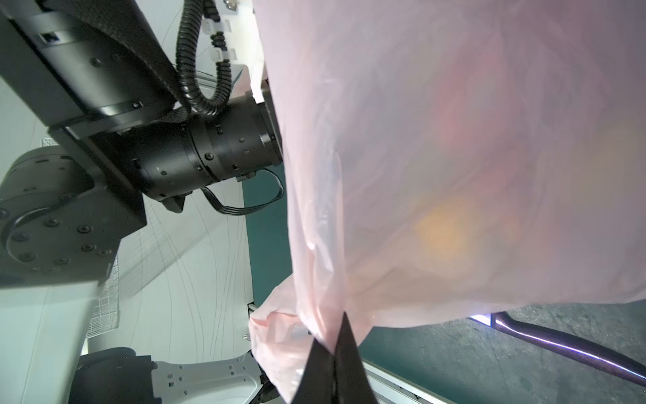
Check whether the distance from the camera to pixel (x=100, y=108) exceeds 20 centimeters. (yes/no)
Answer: no
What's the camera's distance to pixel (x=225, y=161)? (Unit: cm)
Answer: 17.1 centimeters
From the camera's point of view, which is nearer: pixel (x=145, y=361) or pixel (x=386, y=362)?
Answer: pixel (x=145, y=361)
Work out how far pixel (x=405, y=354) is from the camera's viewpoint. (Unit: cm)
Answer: 35.4 centimeters
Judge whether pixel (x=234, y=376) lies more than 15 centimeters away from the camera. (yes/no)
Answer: yes
